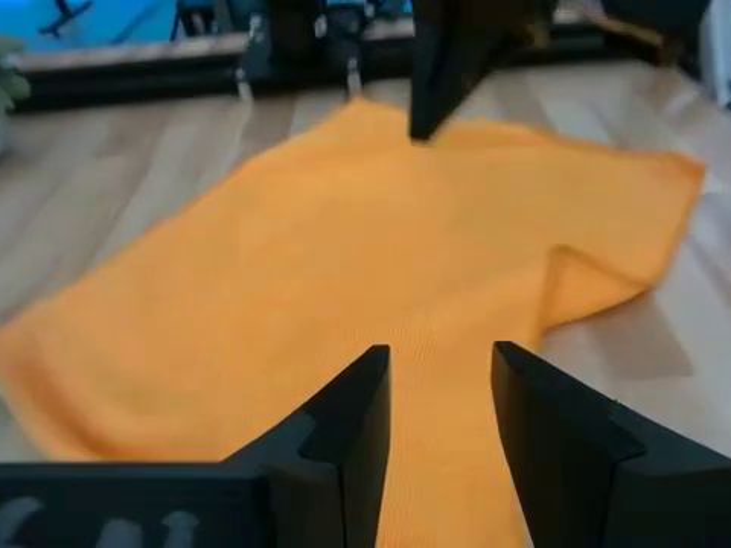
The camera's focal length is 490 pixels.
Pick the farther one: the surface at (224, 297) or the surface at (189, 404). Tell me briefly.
The surface at (224, 297), by depth.
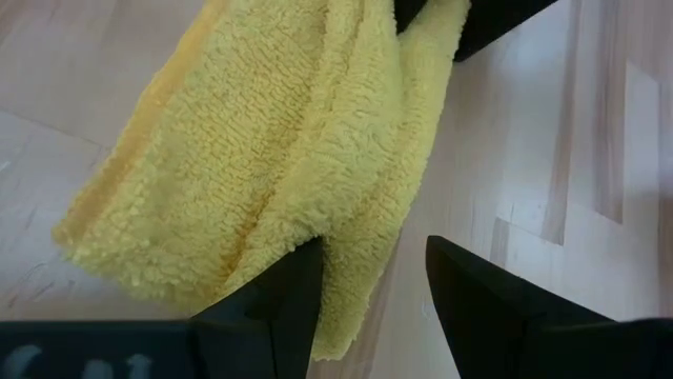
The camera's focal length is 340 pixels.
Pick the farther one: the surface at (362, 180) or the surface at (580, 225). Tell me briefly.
The surface at (580, 225), by depth.
